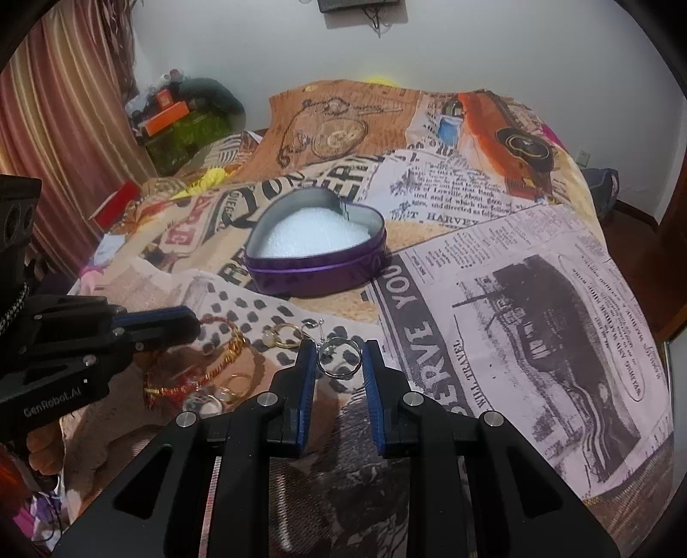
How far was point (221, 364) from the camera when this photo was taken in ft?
0.473

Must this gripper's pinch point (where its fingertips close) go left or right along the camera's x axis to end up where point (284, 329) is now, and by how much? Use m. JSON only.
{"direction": "left", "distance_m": 0.033}

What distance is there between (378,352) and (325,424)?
0.149 feet

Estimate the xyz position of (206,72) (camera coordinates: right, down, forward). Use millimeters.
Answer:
(-844, -1396, 1185)

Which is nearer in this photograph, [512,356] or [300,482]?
[300,482]

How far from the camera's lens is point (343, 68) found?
1.054m

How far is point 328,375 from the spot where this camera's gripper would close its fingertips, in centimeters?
1.8

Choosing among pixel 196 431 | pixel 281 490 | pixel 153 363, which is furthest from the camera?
pixel 153 363

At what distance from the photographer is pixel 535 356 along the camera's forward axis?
0.117m

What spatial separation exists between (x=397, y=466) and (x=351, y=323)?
0.091 m

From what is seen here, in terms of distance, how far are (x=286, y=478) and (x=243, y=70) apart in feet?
5.984

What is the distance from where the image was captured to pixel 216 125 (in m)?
1.384

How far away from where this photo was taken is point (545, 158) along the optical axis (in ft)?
1.266

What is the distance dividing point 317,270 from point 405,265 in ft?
0.215

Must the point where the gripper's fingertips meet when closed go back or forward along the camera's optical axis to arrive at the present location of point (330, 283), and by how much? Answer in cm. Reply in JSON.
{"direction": "forward", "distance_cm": 4.9}

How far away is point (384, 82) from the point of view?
106.7 cm

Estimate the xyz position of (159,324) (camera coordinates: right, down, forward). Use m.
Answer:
(-0.092, 0.022, 0.117)

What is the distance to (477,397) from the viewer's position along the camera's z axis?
0.375 ft

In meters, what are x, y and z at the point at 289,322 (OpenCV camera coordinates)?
(-0.029, 0.025, 0.168)

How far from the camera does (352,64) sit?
102.5 centimetres

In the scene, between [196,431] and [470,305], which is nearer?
[196,431]

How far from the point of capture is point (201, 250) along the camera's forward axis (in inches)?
10.01

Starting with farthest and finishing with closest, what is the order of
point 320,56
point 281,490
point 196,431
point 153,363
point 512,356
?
point 320,56 → point 153,363 → point 512,356 → point 281,490 → point 196,431

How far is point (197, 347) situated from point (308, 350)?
0.315ft

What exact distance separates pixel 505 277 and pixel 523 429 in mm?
107

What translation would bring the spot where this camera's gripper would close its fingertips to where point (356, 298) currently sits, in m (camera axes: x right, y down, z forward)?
(0.014, -0.027, 0.048)
